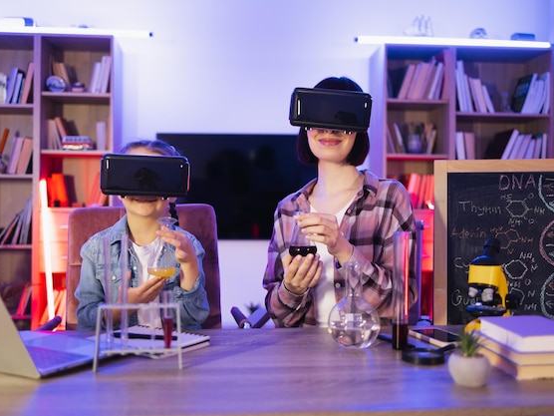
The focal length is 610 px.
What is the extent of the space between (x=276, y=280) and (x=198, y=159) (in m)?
2.57

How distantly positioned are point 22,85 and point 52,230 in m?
1.00

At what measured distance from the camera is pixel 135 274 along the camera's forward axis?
5.56ft

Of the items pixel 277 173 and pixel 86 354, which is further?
pixel 277 173

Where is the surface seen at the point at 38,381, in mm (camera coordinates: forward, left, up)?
(1055, 417, -303)

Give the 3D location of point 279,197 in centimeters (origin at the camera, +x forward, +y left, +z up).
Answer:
(441, -2, 8)

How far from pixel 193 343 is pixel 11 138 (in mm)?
3524

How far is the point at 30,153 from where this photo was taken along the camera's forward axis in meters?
4.09

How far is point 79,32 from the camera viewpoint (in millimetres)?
4008

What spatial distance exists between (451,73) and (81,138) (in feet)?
8.36

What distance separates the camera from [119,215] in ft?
6.85

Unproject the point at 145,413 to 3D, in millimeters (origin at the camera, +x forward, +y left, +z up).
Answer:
(878, 190, -298)

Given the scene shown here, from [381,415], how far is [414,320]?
105 cm

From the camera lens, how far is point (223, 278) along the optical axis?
442 cm

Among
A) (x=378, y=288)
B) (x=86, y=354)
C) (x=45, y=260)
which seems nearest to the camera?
(x=86, y=354)

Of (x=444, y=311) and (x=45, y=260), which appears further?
(x=45, y=260)

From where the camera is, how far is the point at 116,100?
4.20 metres

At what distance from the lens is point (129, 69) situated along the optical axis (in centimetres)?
437

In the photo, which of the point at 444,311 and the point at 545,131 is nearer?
the point at 444,311

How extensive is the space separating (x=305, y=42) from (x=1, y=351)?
148 inches

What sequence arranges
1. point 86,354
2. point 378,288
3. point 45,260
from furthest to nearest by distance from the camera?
point 45,260 > point 378,288 > point 86,354

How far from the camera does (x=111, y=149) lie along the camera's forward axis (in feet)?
13.3

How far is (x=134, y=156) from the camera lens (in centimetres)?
133
